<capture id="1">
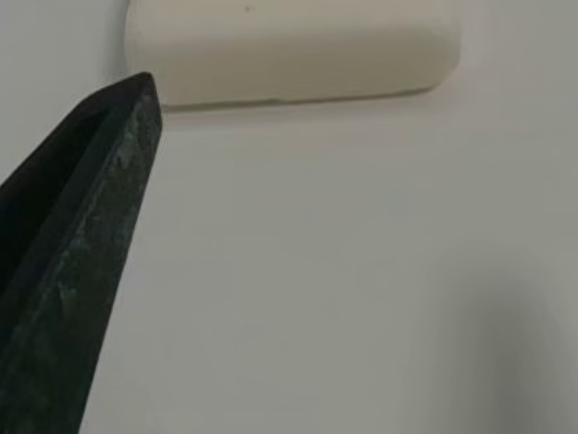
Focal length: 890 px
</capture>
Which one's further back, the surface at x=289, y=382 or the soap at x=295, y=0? The soap at x=295, y=0
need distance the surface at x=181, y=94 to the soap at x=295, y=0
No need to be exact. ~0.04 metres
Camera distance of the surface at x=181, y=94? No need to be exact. ~0.23 metres
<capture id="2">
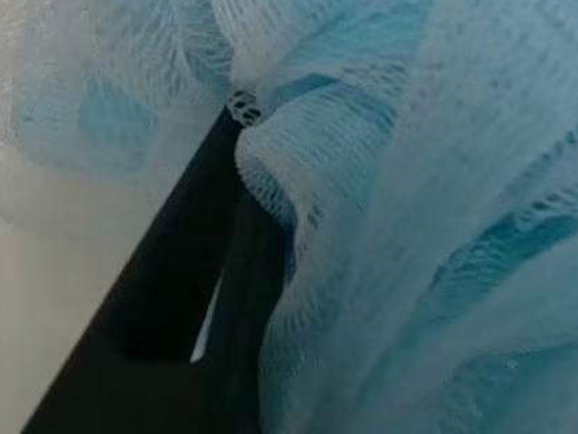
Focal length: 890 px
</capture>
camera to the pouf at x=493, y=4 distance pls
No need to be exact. ~0.09 metres
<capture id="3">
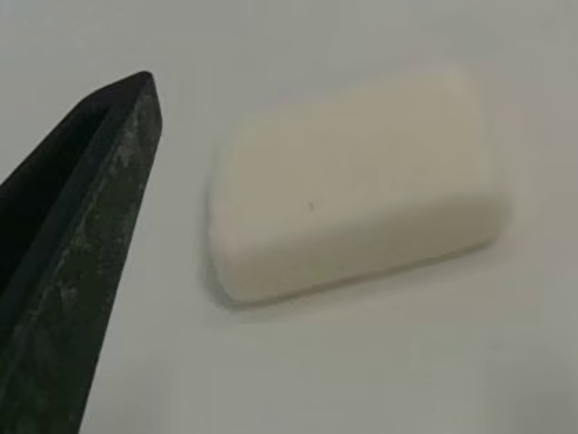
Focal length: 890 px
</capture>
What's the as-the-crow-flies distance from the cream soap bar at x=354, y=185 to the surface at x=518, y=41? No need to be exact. ~0.10 metres
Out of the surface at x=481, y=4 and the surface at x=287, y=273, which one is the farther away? The surface at x=481, y=4
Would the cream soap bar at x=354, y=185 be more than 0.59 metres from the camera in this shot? No
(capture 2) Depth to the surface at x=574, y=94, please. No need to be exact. ~0.08 metres
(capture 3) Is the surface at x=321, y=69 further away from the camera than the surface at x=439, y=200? Yes
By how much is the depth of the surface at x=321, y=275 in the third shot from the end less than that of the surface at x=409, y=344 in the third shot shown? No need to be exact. 0.04 metres
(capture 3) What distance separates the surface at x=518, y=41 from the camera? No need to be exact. ~0.31 metres
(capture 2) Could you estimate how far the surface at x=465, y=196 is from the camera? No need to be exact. ~0.09 metres
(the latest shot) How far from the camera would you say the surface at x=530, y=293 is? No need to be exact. ~0.24 metres
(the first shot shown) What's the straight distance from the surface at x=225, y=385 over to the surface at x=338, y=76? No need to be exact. ~0.08 metres
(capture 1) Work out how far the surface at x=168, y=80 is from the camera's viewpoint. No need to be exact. ~0.23 metres
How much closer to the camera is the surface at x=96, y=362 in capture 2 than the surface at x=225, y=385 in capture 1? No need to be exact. 0.10 metres
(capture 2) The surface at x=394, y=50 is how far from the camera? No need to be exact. ~0.09 metres
